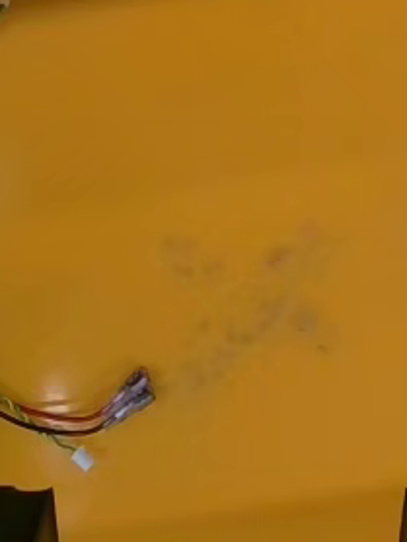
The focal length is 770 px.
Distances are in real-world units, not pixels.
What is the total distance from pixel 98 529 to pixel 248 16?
22.1 cm

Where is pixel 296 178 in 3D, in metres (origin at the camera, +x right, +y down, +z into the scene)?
(0.032, -0.032, 0.262)

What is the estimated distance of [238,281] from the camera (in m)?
0.282

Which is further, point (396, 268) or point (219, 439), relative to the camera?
point (219, 439)

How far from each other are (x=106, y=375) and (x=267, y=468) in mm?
78

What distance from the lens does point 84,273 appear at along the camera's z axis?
0.920ft

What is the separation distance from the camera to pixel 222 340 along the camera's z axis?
295mm

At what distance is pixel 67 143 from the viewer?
10.06 inches

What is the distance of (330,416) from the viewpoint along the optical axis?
12.31 inches

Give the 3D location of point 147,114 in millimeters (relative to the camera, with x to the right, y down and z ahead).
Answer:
(-19, -52, 251)

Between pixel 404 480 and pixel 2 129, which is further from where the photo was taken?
pixel 404 480

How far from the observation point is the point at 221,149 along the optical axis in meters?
0.257

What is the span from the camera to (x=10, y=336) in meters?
0.294

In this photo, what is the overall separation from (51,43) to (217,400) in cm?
14.9

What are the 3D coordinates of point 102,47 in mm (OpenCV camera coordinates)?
(-32, -71, 239)

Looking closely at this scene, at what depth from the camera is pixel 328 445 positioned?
320mm

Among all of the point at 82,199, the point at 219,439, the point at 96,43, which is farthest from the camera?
the point at 219,439

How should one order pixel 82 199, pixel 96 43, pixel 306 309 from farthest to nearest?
pixel 306 309
pixel 82 199
pixel 96 43

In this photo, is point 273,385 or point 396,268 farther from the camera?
point 273,385

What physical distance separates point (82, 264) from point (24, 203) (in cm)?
3.0

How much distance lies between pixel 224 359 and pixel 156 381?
0.090 feet

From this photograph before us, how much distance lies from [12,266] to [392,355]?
145mm

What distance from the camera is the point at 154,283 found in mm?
283
